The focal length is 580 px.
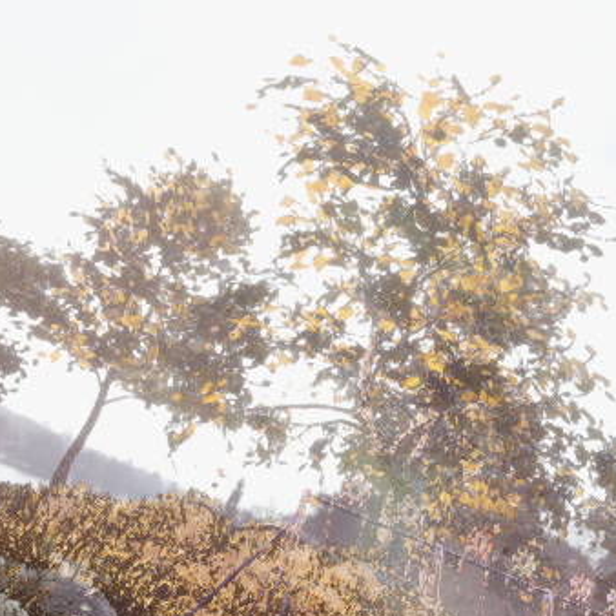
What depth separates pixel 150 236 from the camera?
51.7 m

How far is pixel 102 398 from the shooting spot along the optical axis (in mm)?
51499

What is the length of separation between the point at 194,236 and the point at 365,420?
2685 cm

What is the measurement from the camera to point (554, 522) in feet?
144

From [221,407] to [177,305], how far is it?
599 inches

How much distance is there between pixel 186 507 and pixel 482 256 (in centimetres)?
2154

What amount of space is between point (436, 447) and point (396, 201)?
3031 centimetres

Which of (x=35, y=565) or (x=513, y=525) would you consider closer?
(x=35, y=565)

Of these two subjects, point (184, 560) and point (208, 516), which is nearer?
point (184, 560)

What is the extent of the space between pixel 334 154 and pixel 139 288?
912 inches

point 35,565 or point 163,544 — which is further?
point 163,544

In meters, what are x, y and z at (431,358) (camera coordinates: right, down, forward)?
(6.60, 2.73, 30.98)

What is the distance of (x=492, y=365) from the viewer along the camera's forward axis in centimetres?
2801

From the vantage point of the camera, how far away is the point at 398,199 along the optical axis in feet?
83.7

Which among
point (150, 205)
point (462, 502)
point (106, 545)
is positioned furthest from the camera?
point (462, 502)

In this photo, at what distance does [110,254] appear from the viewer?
58346 millimetres

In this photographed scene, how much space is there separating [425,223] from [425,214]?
570mm

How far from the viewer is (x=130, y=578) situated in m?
23.0

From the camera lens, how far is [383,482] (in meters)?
68.6

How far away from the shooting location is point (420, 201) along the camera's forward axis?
26128mm

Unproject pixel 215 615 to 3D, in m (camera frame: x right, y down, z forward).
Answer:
(-4.24, 14.26, 26.44)

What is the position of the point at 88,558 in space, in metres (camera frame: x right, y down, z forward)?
(-8.81, 10.11, 23.09)

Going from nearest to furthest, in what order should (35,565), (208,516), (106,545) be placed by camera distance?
(35,565)
(106,545)
(208,516)
